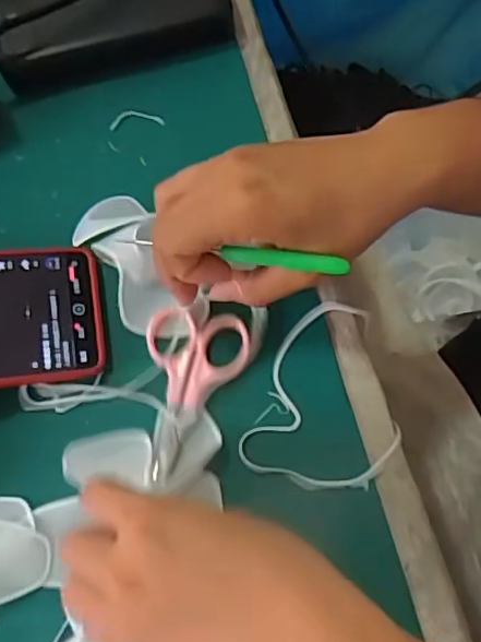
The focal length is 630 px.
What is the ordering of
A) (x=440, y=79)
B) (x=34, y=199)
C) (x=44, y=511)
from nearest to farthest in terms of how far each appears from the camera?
(x=44, y=511) → (x=34, y=199) → (x=440, y=79)

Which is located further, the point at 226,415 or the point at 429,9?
the point at 429,9

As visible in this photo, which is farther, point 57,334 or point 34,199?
point 34,199

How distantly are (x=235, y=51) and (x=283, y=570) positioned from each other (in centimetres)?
33.7

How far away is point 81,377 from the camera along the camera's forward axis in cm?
35.6

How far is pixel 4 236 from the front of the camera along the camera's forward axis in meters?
0.389

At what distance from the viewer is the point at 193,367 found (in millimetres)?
354

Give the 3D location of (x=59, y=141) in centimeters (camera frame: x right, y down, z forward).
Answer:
(-11.5, -11.6, 40.8)

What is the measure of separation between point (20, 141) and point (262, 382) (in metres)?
0.222

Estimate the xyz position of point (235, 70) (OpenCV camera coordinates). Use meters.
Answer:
(-0.003, -0.171, 0.428)

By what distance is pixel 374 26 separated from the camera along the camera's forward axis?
3.592 feet

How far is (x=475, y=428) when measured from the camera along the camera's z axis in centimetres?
45.4

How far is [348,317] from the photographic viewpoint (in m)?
0.365

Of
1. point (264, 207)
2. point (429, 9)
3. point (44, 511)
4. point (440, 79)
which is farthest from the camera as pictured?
point (440, 79)

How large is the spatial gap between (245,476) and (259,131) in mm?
218

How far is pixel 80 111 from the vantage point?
41.4cm

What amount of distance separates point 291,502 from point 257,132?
0.231m

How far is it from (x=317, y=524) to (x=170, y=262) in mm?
156

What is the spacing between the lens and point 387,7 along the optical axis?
3.459 feet

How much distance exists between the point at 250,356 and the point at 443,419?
0.608 feet

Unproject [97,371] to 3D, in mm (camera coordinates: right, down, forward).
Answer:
(-79, 28, 357)

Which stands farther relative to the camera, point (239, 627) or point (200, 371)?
point (200, 371)

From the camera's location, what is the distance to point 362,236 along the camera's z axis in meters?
0.306
